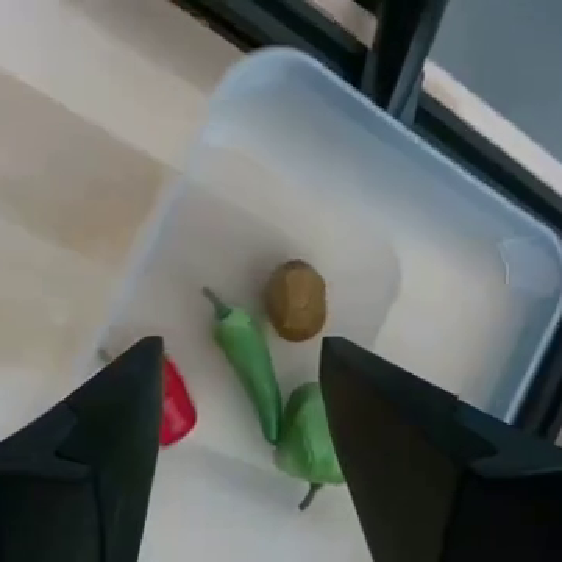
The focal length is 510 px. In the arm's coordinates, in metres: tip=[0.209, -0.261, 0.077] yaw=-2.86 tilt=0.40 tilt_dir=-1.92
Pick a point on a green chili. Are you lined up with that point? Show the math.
Green chili: at (247, 359)
Going straight down, the gripper lands at: (181, 320)
Error right in the picture ≈ 0.022 m
Error up in the picture ≈ -0.015 m
Picture right, in the arm's axes = (cos(yaw), sin(yaw)) = (cos(-2.86), sin(-2.86)) = (-0.961, -0.278)
Picture up, in the arm's axes = (-sin(yaw), cos(yaw)) = (0.278, -0.961)
Move = error right * picture right + error up * picture up = 0.022 * (-0.961, -0.278) + (-0.015) * (0.278, -0.961) = (-0.025, 0.008) m
Target = tip + move = (0.209, -0.261) + (-0.025, 0.008) = (0.184, -0.253) m
Length of the move = sqrt((-0.025)^2 + 0.008^2) = 0.026 m
Lined up (within 0.02 m)? 0.026 >= 0.02, so no
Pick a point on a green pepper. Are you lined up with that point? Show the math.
Green pepper: at (308, 430)
Going straight down, the gripper lands at: (181, 320)
Error right in the picture ≈ 0.043 m
Error up in the picture ≈ -0.039 m
Picture right, in the arm's axes = (cos(yaw), sin(yaw)) = (cos(-2.86), sin(-2.86)) = (-0.961, -0.278)
Picture up, in the arm's axes = (-sin(yaw), cos(yaw)) = (0.278, -0.961)
Move = error right * picture right + error up * picture up = 0.043 * (-0.961, -0.278) + (-0.039) * (0.278, -0.961) = (-0.052, 0.026) m
Target = tip + move = (0.209, -0.261) + (-0.052, 0.026) = (0.157, -0.235) m
Length of the move = sqrt((-0.052)^2 + 0.026^2) = 0.058 m
Lined up (within 0.02 m)? 0.058 >= 0.02, so no
